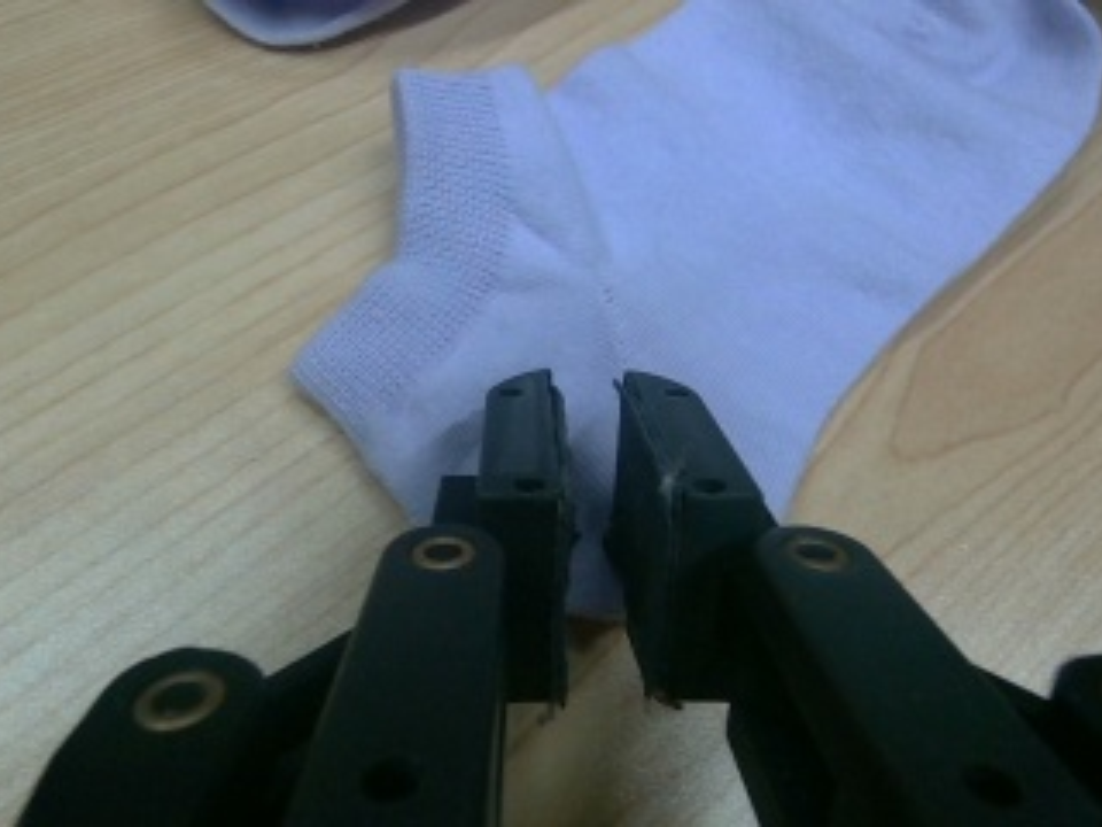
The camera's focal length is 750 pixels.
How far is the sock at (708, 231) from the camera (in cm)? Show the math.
Actual size ≈ 8.1 cm
Opposite edges: (508, 69), (867, 360)
Apparent size = √((867 - 508)² + (360 - 69)²) = 462 px
Depth = focal length × actual size / apparent size = 750 × 8.1 / 462 = 13.1 cm
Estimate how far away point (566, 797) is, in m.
0.096
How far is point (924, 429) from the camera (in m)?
0.122
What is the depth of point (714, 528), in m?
0.071
